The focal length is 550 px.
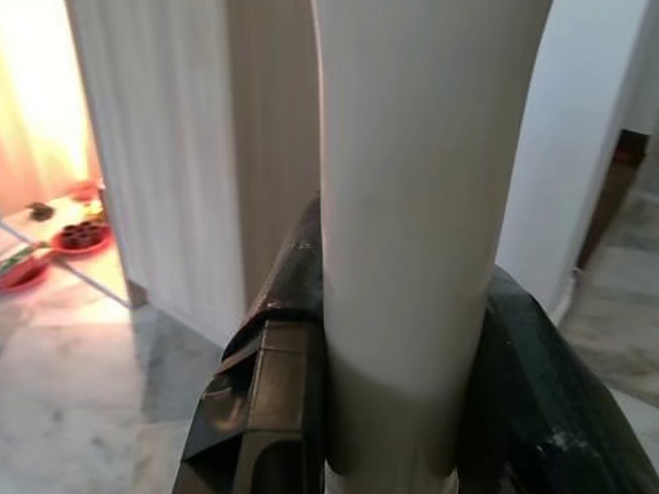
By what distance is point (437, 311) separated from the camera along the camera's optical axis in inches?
2.42

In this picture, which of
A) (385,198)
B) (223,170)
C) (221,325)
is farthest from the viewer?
(221,325)

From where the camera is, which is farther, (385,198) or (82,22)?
(82,22)

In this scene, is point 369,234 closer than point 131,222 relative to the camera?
Yes

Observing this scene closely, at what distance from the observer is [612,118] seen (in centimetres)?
92.7

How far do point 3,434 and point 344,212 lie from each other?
1147 millimetres

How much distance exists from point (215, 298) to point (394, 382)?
40.25 inches

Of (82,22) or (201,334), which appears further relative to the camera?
(201,334)

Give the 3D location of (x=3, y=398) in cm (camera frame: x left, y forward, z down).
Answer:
(62.5, 105.4, 29.1)

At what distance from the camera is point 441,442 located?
0.242ft

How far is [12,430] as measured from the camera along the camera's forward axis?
39.14 inches

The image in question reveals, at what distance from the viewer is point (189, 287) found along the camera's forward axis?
110.5 cm

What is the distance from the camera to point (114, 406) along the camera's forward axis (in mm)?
1041

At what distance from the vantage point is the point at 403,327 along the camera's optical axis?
0.203 feet

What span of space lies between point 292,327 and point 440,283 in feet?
0.07

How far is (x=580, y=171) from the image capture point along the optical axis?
0.98 metres

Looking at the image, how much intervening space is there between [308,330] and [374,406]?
0.043ft

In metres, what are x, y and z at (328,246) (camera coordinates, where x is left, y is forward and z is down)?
(0.000, 0.064, 0.000)

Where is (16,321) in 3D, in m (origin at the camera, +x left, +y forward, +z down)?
(0.705, 1.236, 0.167)

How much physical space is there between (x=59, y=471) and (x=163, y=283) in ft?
1.30

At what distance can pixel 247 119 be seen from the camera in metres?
0.86

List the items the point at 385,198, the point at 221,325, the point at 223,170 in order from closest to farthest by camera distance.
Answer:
the point at 385,198 < the point at 223,170 < the point at 221,325

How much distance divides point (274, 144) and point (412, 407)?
34.68 inches
